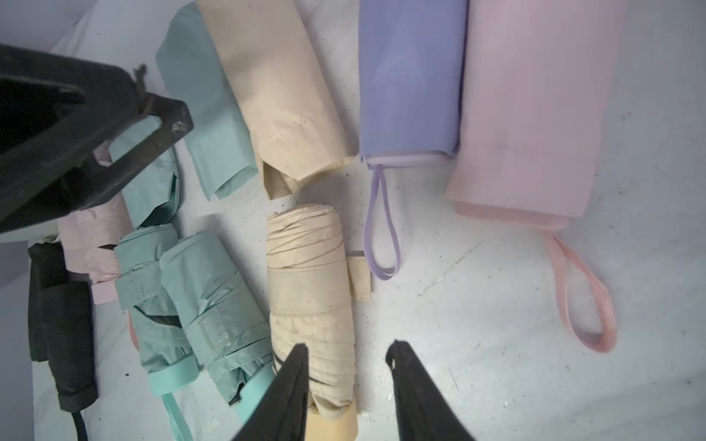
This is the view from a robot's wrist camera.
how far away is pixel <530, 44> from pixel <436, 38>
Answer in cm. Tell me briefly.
4.5 cm
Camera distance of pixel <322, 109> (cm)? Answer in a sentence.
I'd say 18.3 cm.
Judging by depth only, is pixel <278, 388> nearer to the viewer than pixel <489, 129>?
yes
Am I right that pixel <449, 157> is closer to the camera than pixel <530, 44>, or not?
no
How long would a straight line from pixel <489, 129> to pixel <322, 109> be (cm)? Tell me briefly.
Best guess: 11.3 cm.
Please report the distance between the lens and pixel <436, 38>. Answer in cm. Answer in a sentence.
That's 13.5 cm.
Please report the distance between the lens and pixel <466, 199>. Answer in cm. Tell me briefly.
Roughly 12.8 cm from the viewpoint.
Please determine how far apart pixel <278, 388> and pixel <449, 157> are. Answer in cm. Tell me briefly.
Best guess: 13.6 cm.
